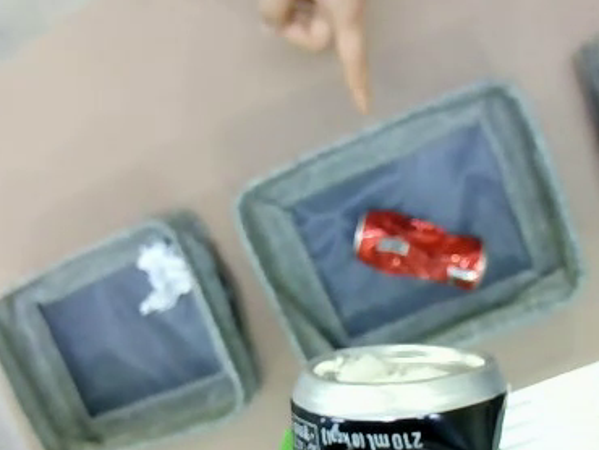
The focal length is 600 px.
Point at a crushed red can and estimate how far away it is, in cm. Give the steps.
Location: (403, 246)
Endpoints: (357, 232), (484, 270)
Size in the image = √((484 - 357)² + (270 - 232)²) = 133 px
Real size ≈ 12.6 cm
Depth = focal length × real size / size in the image = 600 × 12.6 / 133 = 56.8 cm
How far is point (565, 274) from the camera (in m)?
0.57
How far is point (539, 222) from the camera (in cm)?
58.3
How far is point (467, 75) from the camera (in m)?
0.56
